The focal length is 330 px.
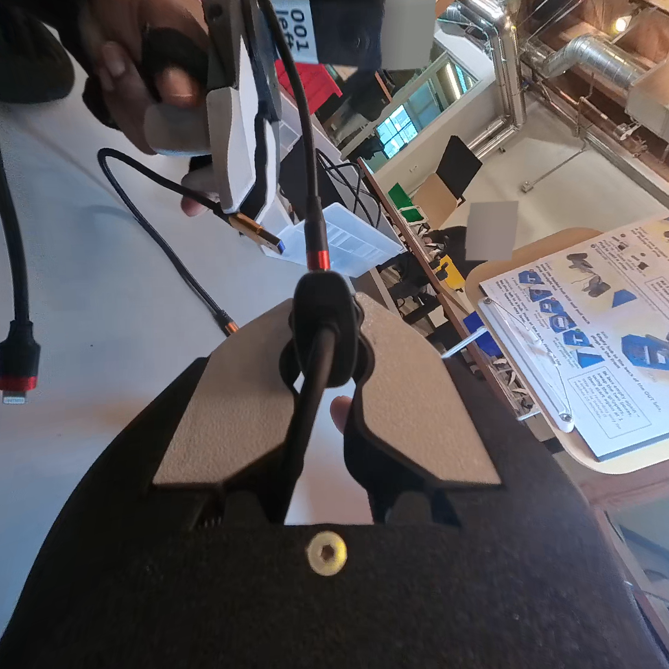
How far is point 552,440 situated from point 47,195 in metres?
1.64

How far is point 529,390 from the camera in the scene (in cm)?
47.1

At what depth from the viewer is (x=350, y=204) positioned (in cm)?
57.7

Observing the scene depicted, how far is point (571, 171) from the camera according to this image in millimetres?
4265

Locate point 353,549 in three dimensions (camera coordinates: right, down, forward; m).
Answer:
(0.003, 0.032, 0.051)

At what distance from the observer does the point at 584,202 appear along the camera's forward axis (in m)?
4.10

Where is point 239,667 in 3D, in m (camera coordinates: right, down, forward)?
(-0.011, 0.040, 0.041)

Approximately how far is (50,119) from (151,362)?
7.67 inches

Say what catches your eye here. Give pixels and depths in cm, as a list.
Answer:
- instruction sheet (613, 334): 46.9 cm
- orange plug (254, 232): 16.0 cm
- red-ringed plug (316, 258): 10.2 cm
- hub (324, 325): 8.2 cm

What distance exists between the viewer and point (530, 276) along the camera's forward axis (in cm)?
53.0

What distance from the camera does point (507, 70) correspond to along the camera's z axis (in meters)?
3.87

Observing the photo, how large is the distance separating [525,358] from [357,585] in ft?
1.63

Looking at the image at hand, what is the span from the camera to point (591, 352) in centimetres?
46.7

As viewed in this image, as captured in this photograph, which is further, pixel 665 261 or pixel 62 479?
pixel 665 261

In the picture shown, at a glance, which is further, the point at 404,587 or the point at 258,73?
the point at 258,73

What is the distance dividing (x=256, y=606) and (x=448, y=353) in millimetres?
600

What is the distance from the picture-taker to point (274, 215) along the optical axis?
34.0 centimetres

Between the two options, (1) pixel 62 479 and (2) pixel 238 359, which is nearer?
(2) pixel 238 359
